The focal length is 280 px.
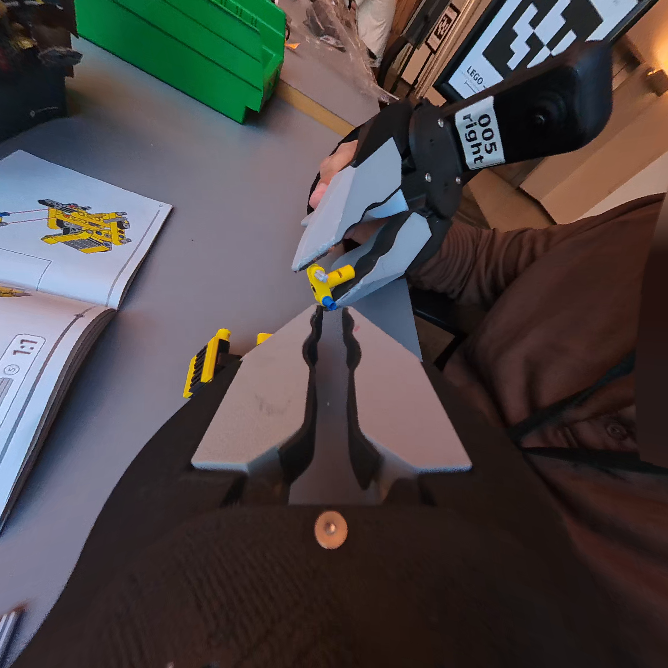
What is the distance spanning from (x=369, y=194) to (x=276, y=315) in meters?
0.122

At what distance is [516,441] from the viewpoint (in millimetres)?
264

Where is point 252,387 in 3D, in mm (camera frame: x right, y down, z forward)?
(-25, 16, 84)

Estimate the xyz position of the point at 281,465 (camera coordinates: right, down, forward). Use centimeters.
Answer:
(-1.3, 3.2, 6.8)

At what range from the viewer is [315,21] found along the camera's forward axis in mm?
795

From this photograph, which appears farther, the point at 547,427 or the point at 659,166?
the point at 659,166

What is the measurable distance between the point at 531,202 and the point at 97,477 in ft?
19.946

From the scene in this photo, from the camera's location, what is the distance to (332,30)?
780mm

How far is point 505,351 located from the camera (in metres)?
0.313

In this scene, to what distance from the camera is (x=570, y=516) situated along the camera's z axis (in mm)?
209

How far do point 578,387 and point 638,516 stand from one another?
0.098m

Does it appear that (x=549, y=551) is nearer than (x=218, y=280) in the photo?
Yes

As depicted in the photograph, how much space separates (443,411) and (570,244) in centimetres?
34.7

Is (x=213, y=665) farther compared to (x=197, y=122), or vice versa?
(x=197, y=122)

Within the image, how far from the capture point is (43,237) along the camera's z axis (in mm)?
177

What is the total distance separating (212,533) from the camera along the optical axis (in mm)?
49

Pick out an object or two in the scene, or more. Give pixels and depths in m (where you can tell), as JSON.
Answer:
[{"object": "blue pin", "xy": [328, 302]}, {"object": "open instruction booklet", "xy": [72, 246], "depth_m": 0.182}, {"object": "green bin", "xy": [188, 50], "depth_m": 0.327}]

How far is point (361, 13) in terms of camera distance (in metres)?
2.075
